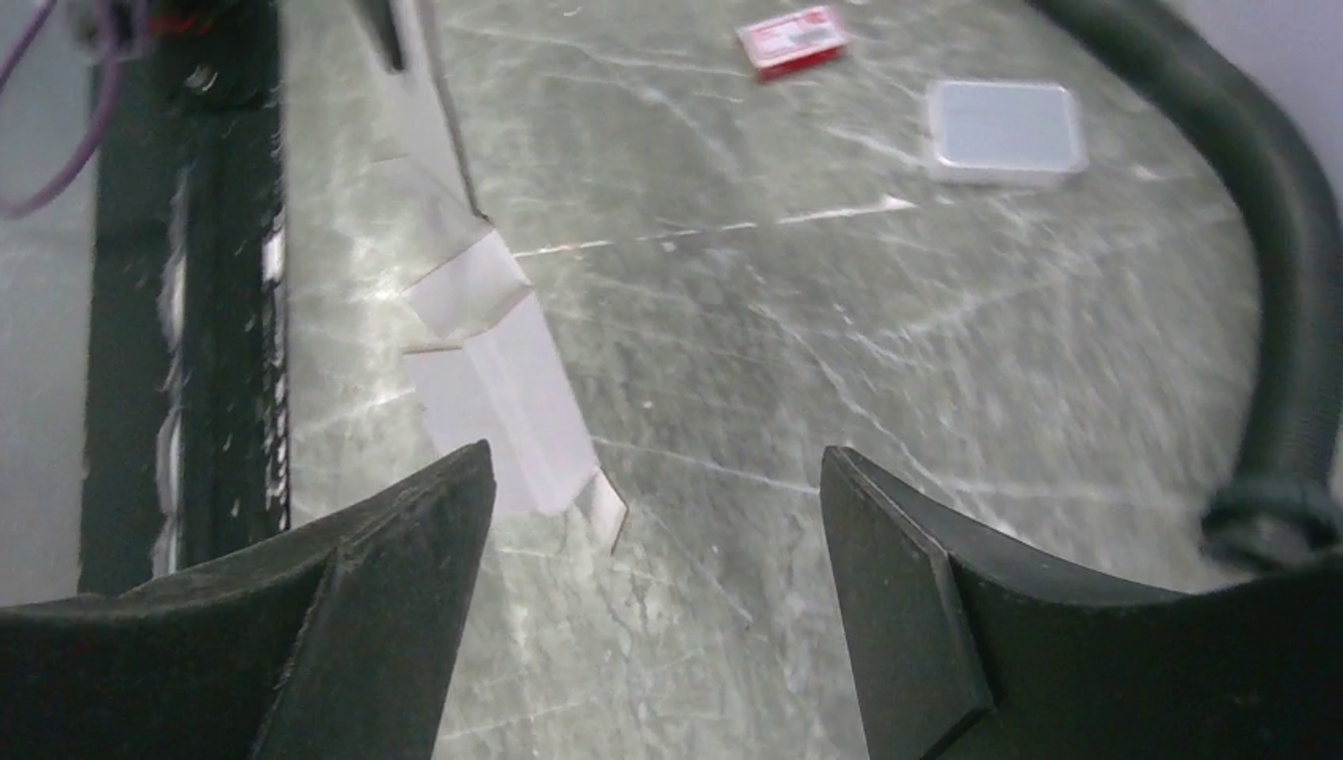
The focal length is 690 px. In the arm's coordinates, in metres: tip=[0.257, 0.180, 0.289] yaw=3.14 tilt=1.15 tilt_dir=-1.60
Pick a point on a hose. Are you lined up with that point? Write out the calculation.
Hose: at (1270, 518)
Where the gripper would land if lowered vertically: (653, 532)
Error right in the image: about 0.362 m
Error up in the image: about 0.006 m
Image right, in the arm's axes = (cos(yaw), sin(yaw)) = (cos(3.14), sin(3.14)) = (-1.000, 0.002)
Image up, in the arm's axes = (-sin(yaw), cos(yaw)) = (-0.002, -1.000)
Move = error right * image right + error up * image up = 0.362 * (-1.000, 0.002) + 0.006 * (-0.002, -1.000) = (-0.362, -0.005) m
New position = tip + move = (0.257, 0.180) + (-0.362, -0.005) = (-0.105, 0.175) m
Length of the move = sqrt((-0.362)^2 + (-0.005)^2) = 0.362 m
Lined up (within 0.02 m)? 0.362 >= 0.02, so no
